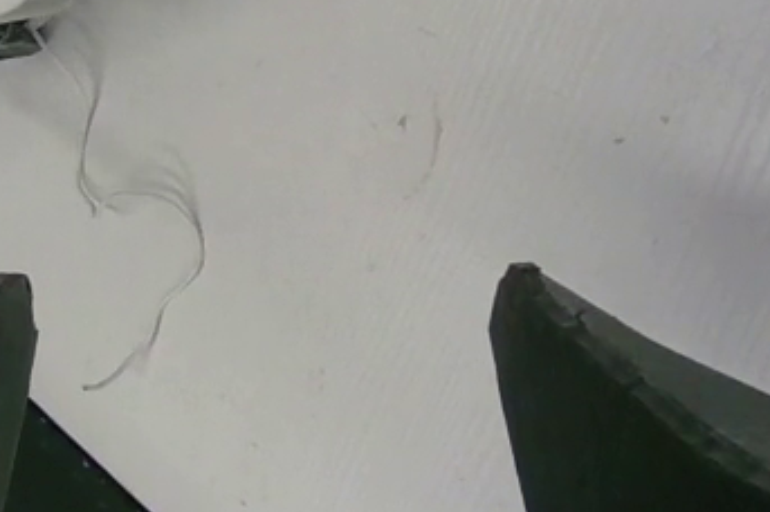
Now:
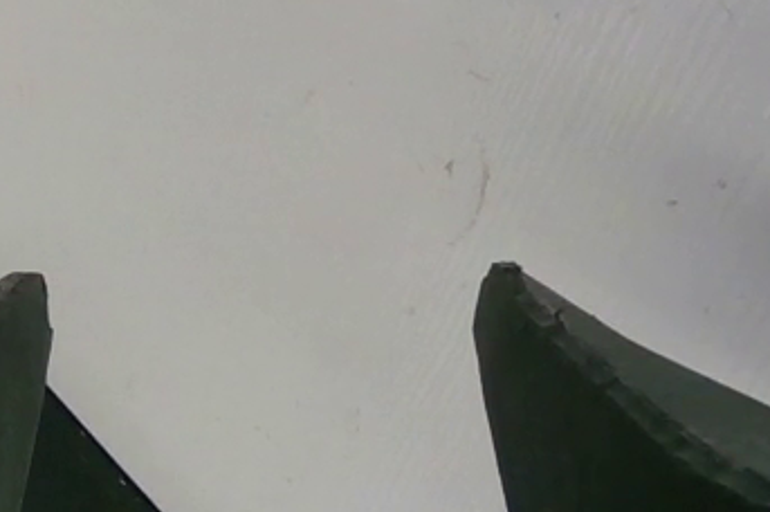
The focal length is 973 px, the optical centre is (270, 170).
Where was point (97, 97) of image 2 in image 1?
[46, 80]
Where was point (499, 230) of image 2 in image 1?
[453, 180]
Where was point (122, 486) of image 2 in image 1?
[86, 468]
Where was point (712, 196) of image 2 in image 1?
[656, 132]
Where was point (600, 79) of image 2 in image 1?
[545, 28]
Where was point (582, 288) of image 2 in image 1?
[536, 230]
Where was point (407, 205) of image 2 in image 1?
[363, 163]
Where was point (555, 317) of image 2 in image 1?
on the gripper
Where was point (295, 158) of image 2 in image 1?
[249, 126]
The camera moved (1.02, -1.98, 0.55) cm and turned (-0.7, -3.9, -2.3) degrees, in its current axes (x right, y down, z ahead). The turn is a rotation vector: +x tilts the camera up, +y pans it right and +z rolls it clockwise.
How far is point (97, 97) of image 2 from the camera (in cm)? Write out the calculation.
In image 1: (46, 80)
Lens distortion: small
With the camera's turn undone = (46, 80) rotated by (0.7, 3.9, 2.3) degrees = (118, 62)
Shift in y = 62 − 97 = -35 px
Pixels from centre = 62 − 170 = -108 px
Depth = (focal length × move down − pixels from centre × move ahead) / shift = (973 × (-1.98) − (-108) × 0.55) / (-35) = (-1926.54 − (-59.4)) / (-35) = -1867.14 / (-35) = 53.3 cm
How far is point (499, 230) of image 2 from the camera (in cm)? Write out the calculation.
In image 1: (453, 180)
Lens distortion: small
With the camera's turn undone = (453, 180) rotated by (0.7, 3.9, 2.3) degrees = (522, 177)
Shift in y = 177 − 230 = -53 px
Pixels from centre = 177 − 170 = 7 px
Depth = (focal length × move down − pixels from centre × move ahead) / shift = (973 × (-1.98) − 7 × 0.55) / (-53) = (-1926.54 − 3.85) / (-53) = -1930.39 / (-53) = 36.4 cm
